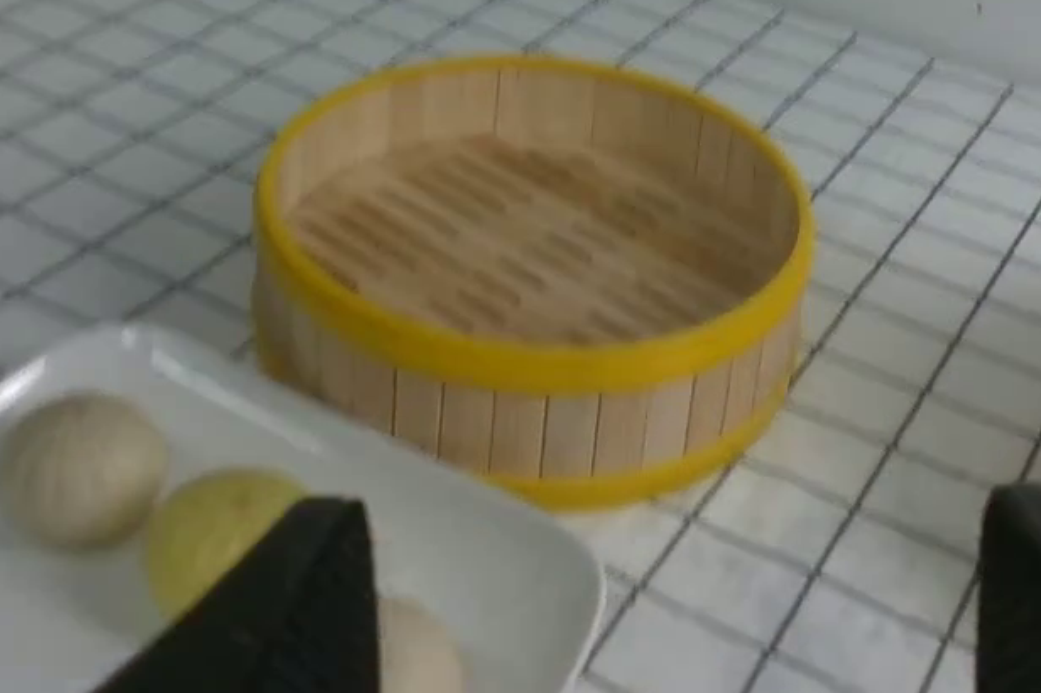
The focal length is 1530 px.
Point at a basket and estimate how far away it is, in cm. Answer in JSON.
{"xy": [539, 223], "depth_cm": 66.6}
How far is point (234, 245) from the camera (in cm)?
67.6
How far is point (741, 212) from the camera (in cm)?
66.0
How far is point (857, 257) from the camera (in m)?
0.72
